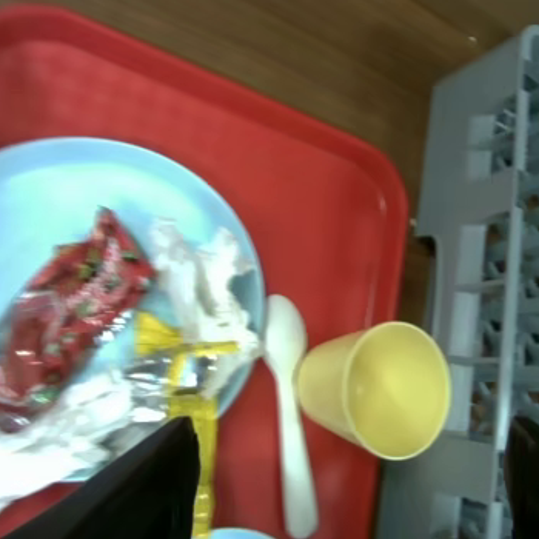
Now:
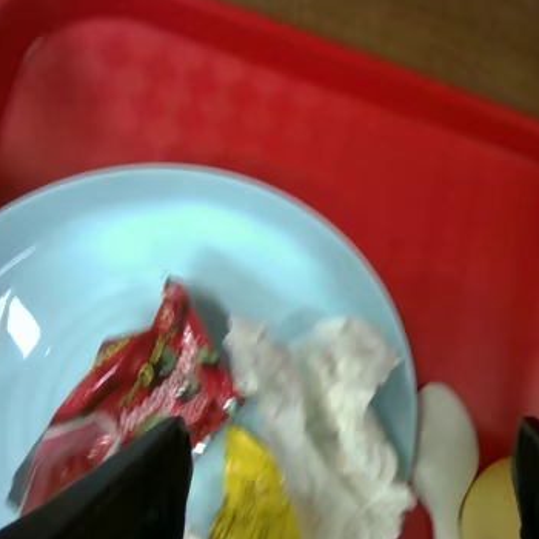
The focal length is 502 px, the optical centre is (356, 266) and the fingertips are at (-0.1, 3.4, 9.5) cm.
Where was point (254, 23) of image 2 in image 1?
[157, 55]
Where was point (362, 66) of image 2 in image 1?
[230, 89]
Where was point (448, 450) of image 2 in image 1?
[286, 333]
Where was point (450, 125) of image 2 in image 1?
[289, 132]
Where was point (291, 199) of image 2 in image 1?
[182, 165]
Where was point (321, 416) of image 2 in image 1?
[203, 284]
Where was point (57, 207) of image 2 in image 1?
[22, 158]
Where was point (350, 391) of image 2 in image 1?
[221, 270]
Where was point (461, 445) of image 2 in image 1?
[294, 328]
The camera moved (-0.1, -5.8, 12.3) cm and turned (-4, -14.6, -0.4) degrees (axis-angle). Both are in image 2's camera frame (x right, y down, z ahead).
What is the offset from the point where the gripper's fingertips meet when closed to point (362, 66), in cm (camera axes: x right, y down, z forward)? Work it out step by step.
Same point in image 1: (230, 89)
Lens distortion: small, but there's too little parallax to triangulate reliably
Estimated depth ≈ 22.1 cm
Right of the camera = (x - centre x) * depth / focal length = (362 - 356) * 22.1 / 502 = 0.3 cm
Down from the camera = (y - centre y) * depth / focal length = (66 - 266) * 22.1 / 502 = -8.8 cm
Offset = (right, down, depth) - fingertips = (0.3, -8.8, 22.1) - (-0.1, 3.4, 9.5) = (0.4, -12.2, 12.6) cm
Between the fingers? no
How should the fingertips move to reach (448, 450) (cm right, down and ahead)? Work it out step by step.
Same point in image 1: (286, 333)
Lens distortion: small
Corrected for the turn = (286, 333) rotated by (4, 14.6, 0.4) degrees = (414, 297)
Shift in y = 297 - 450 = -153 px
Pixels from centre = 297 - 266 = 31 px
Depth = (focal length * move down - pixels from centre * move ahead) / shift = (502 * (-5.8) - 31 * 12.3) / (-153) = (-2911.6 - 381.3) / (-153) = -3292.9 / (-153) = 21.5 cm
Right of the camera = (x - centre x) * depth / focal length = (448 - 356) * 21.5 / 502 = 3.9 cm
Down from the camera = (y - centre y) * depth / focal length = (450 - 266) * 21.5 / 502 = 7.9 cm
Offset = (right, down, depth) - fingertips = (3.9, 7.9, 21.5) - (-0.1, 3.4, 9.5) = (4.0, 4.5, 12.0) cm
Between the fingers? no
